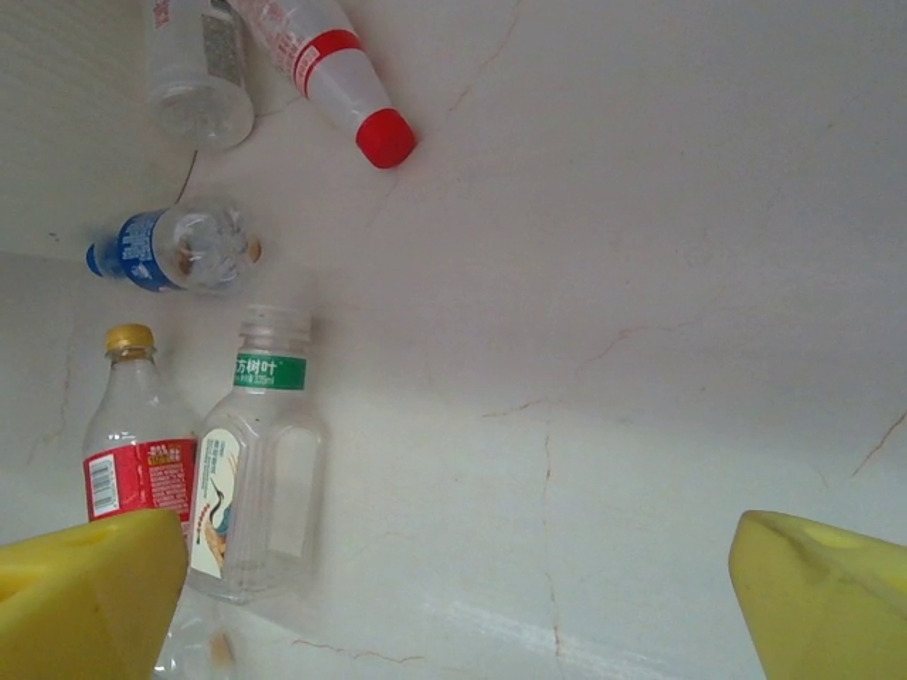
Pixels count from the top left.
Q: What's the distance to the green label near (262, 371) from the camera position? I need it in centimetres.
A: 31.0 centimetres
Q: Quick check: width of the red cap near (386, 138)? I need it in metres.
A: 0.029 metres
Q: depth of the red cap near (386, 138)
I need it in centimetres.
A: 30.9 centimetres
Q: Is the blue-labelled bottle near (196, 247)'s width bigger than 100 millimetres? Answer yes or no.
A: no
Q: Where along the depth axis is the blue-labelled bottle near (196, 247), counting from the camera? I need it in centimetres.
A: 34.7 centimetres
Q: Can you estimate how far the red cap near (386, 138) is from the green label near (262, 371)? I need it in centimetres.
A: 14.7 centimetres
